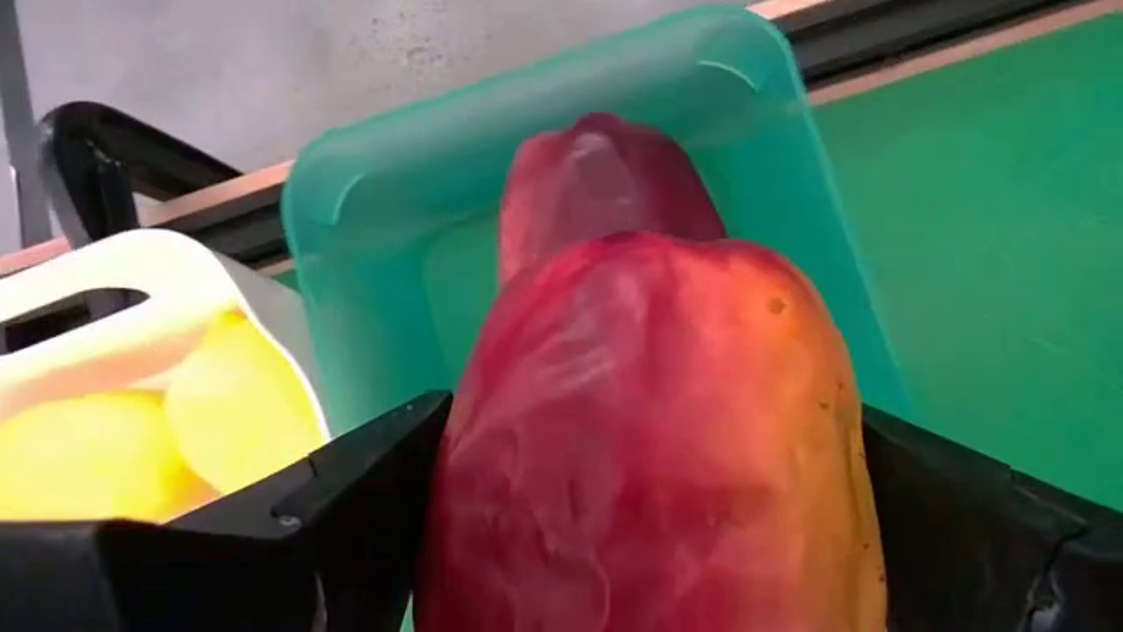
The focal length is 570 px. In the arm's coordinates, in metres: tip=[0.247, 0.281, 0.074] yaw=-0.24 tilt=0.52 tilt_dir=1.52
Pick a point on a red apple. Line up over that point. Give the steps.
Red apple: pixel (653, 438)
Going straight down, the gripper lands at: (619, 420)
Offset right in the image ≈ 0.005 m
Offset up in the image ≈ -0.002 m
Image right, in the arm's axes = (cos(yaw), sin(yaw)) = (cos(-0.24), sin(-0.24)) = (0.971, -0.238)
Image up, in the arm's axes = (-sin(yaw), cos(yaw)) = (0.238, 0.971)
Move = offset right × image right + offset up × image up = 0.005 × (0.971, -0.238) + (-0.002) × (0.238, 0.971) = (0.004, -0.003) m
Target = tip + move = (0.247, 0.281) + (0.004, -0.003) = (0.251, 0.278) m
Length of the move = √(0.004² + (-0.003)²) = 0.005 m
Lined up to begin with (within 0.02 m)? 0.005 < 0.02, so yes
